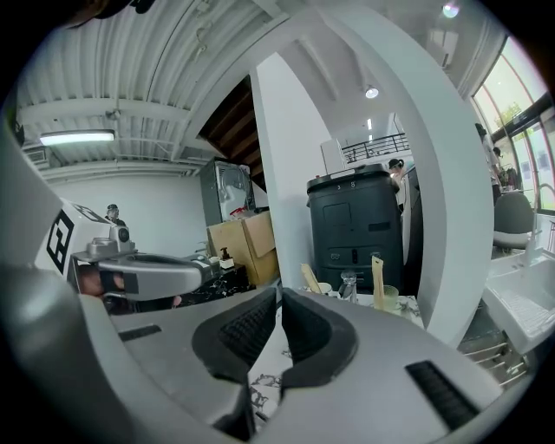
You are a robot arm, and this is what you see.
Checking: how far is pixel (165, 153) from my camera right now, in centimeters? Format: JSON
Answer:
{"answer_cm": 203.2}
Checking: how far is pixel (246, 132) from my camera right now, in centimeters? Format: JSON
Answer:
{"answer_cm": 174.9}
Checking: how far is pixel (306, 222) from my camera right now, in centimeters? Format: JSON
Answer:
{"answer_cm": 111.0}
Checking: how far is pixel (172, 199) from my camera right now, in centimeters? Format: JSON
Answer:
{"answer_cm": 247.7}
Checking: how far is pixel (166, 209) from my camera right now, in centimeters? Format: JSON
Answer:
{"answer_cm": 237.2}
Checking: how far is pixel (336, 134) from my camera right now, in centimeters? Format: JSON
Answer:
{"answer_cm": 461.3}
